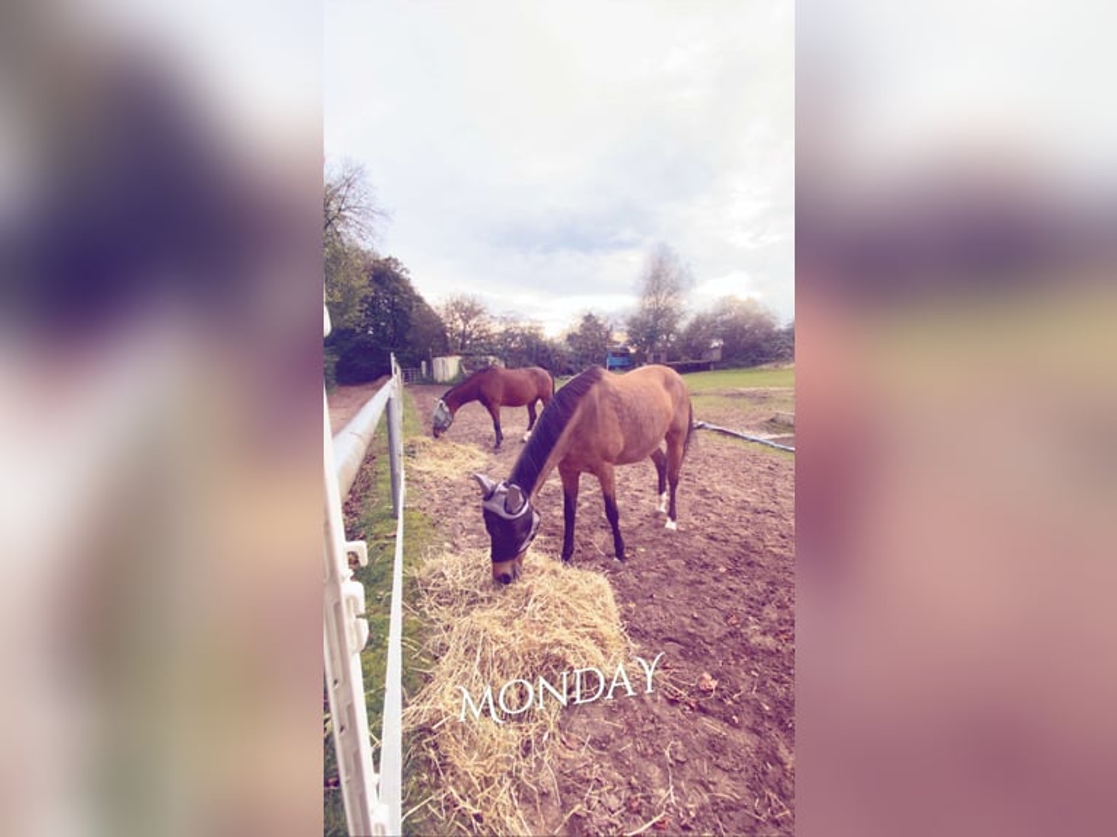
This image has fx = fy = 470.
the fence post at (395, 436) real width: 0.1 metres
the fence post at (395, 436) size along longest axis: 1.2 metres
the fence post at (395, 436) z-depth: 3.4 metres
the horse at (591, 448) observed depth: 3.8 metres
